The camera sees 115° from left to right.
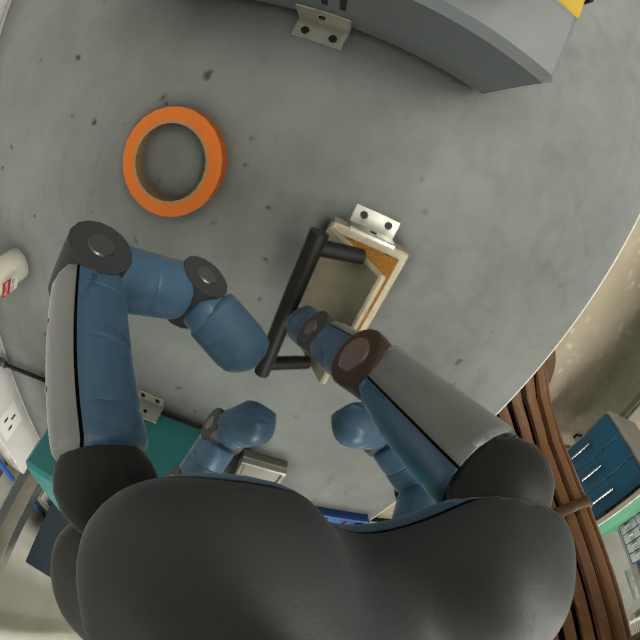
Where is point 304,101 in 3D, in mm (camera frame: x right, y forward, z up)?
(-10, 179, 147)

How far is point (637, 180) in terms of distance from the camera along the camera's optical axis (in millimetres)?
173

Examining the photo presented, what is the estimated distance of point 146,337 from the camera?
29.1 centimetres

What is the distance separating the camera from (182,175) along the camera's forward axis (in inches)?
8.17

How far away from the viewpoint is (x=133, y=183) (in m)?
0.198

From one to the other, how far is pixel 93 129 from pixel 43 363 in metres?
0.334

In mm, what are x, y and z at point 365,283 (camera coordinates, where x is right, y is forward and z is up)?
(24, 164, 19)

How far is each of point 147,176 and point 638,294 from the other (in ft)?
6.519

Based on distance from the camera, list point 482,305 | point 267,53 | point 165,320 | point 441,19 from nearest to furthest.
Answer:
point 441,19 < point 267,53 < point 482,305 < point 165,320

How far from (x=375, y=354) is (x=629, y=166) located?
31.9 cm

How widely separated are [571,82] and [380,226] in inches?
8.33

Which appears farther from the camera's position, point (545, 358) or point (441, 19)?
point (545, 358)

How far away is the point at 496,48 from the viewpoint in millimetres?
91

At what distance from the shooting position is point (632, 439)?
88.8cm

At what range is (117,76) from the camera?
160 mm

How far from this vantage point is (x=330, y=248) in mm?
151

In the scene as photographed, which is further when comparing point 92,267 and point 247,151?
point 247,151

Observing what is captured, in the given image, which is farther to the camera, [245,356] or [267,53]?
[267,53]

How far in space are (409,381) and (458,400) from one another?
15mm

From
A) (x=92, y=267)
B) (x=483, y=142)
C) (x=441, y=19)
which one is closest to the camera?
(x=92, y=267)

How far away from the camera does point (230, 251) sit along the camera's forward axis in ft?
0.789

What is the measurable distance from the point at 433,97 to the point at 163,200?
20.9cm

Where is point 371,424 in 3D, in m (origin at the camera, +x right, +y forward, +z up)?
(0.023, 0.138, -0.047)
